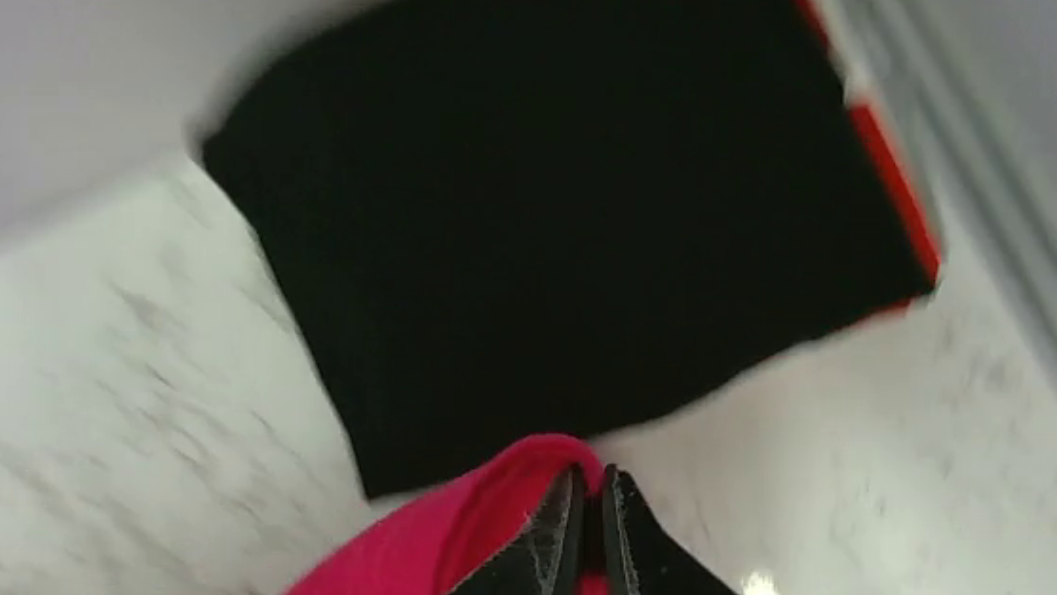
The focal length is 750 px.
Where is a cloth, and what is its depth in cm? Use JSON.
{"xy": [565, 185], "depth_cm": 36.2}
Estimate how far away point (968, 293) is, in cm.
41.5
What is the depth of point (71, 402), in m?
0.464
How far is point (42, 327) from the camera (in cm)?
47.5
